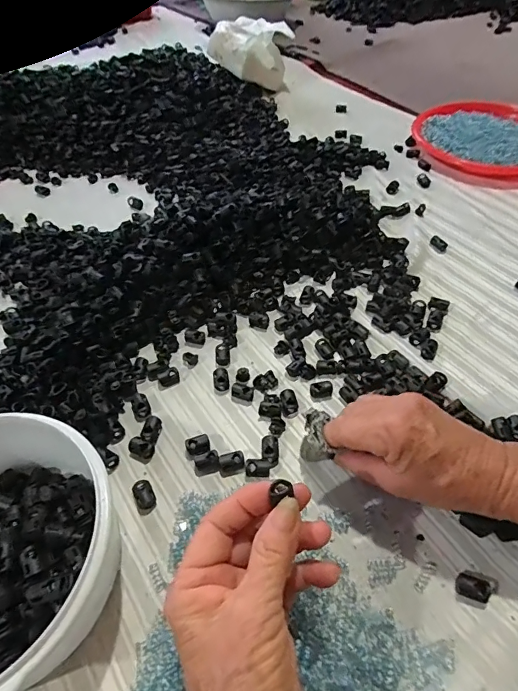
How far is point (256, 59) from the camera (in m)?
0.74
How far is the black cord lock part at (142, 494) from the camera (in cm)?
32.2
